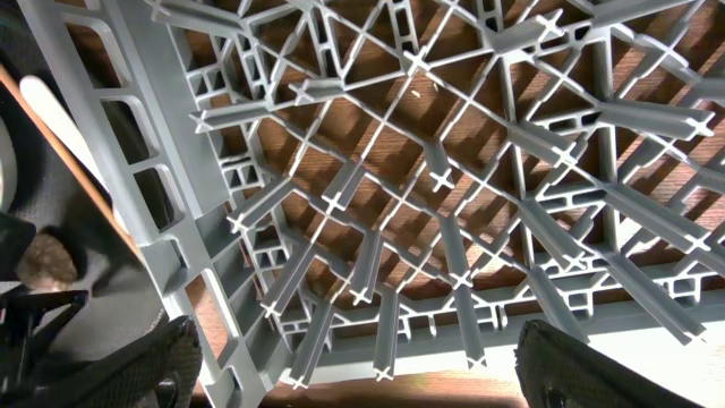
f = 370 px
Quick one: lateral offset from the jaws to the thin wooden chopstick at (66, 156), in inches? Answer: Left: 9.4 in
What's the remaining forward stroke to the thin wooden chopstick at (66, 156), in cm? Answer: 21.1 cm
